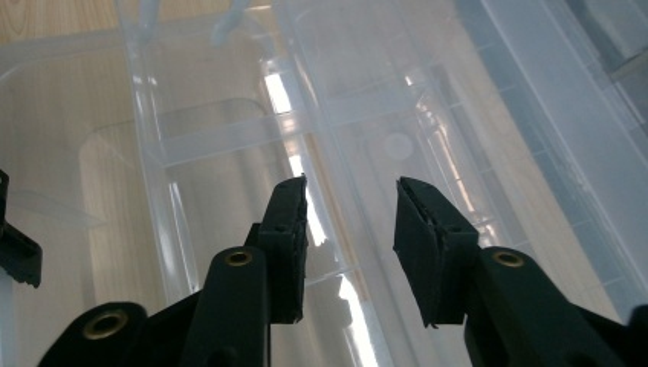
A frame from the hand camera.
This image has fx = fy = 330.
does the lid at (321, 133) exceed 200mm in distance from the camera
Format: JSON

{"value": true}

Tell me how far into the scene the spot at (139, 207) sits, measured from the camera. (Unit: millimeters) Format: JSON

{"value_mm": 290}

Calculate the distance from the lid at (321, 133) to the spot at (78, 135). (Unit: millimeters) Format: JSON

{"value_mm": 226}

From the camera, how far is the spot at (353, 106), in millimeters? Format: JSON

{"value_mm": 347}

